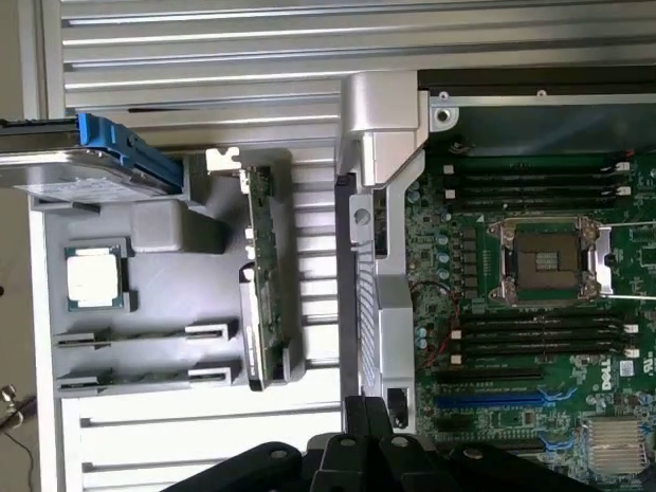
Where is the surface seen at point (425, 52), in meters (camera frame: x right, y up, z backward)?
(0.089, 0.176, -0.379)

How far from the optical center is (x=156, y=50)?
0.379 m

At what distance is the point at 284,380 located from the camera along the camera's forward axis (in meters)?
0.328

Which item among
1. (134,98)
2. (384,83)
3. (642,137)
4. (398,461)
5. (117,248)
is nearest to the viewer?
(398,461)

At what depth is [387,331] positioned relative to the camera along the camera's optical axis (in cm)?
20.3

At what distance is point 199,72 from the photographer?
379 millimetres

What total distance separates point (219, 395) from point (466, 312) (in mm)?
229

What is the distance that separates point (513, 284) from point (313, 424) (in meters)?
0.215

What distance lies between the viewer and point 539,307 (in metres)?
0.355

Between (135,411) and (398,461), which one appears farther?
(135,411)

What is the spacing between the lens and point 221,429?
369mm

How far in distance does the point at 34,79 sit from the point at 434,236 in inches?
15.10

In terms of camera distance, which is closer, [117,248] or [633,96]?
[633,96]

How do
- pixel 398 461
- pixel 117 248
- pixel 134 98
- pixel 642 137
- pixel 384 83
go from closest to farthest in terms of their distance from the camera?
pixel 398 461
pixel 384 83
pixel 642 137
pixel 117 248
pixel 134 98

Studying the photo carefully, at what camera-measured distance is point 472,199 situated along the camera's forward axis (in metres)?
0.356

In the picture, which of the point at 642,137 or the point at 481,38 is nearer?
the point at 642,137

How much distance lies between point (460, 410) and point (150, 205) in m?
0.294

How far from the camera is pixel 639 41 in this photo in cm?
37.7

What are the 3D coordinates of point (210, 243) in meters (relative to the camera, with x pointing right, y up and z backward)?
(-0.087, 0.002, -0.308)

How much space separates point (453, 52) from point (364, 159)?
0.757 ft

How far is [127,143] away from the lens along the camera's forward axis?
0.800 ft

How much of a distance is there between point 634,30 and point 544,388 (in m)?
0.335

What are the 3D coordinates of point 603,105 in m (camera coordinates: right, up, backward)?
(0.142, 0.073, -0.212)
